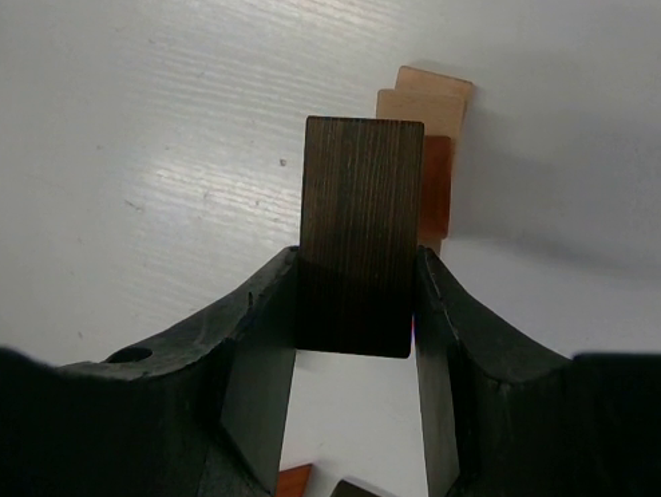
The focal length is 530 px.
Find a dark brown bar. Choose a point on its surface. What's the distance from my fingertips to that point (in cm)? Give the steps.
Where the fingertips would meet: pixel (357, 261), depth ≈ 14.9 cm
Dark brown bar: pixel (363, 232), depth ≈ 13.2 cm
Forward = object depth - fingertip depth = 13.2 - 14.9 = -1.7 cm
Right of the fingertips ≈ 0.2 cm
Down from the fingertips ≈ -0.9 cm
Distance = √(forward² + right² + down²) = √((-1.7)² + 0.2² + (-0.9)²) = 1.9 cm
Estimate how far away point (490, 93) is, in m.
0.219
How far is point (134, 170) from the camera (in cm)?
24.3
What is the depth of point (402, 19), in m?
0.216
